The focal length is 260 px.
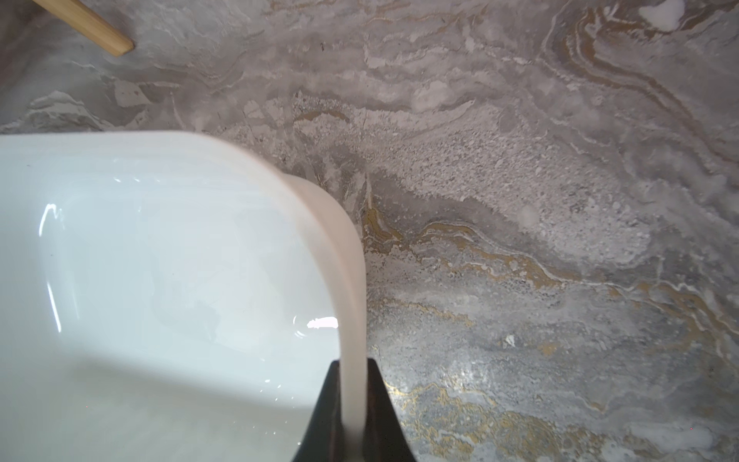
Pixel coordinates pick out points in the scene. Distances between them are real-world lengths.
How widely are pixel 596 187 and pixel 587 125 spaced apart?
0.115 feet

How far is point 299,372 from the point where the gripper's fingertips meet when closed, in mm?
68

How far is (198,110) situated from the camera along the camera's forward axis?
20.0 centimetres

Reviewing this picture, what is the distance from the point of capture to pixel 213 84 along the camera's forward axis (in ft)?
0.648

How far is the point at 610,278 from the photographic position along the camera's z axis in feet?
0.491

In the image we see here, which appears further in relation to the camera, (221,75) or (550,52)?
(221,75)

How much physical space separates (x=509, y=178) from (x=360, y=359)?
0.465 ft

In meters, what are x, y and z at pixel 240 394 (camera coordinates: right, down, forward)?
(-0.068, 0.093, 0.154)

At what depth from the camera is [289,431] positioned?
143mm

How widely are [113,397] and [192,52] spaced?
231 mm

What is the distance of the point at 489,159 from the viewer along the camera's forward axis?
0.163 meters

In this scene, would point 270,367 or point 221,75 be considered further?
point 221,75

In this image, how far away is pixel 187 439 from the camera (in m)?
0.146

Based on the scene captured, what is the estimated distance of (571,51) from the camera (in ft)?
0.507

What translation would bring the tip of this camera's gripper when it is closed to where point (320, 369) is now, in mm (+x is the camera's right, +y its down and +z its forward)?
(-24, 22, 48)

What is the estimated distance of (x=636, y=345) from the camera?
14.7 centimetres

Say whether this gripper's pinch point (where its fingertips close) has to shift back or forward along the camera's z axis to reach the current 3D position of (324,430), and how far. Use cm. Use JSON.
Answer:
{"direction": "back", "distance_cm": 3.4}

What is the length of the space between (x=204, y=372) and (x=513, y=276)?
7.78 inches

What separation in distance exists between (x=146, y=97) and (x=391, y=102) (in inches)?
7.78

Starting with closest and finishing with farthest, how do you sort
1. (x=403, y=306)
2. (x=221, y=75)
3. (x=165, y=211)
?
(x=165, y=211)
(x=403, y=306)
(x=221, y=75)

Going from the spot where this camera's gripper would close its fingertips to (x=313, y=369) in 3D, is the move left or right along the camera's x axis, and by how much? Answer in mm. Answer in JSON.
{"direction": "left", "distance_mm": 28}

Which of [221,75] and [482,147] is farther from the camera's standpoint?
[221,75]

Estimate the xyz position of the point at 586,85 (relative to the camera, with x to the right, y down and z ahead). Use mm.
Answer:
(138, -79, 153)

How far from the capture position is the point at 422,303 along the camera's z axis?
0.170m

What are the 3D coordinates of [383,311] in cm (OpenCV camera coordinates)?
(1.9, 5.3, 17.4)

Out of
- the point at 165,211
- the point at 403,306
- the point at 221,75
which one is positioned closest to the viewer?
the point at 165,211

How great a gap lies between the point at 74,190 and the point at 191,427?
0.148 metres
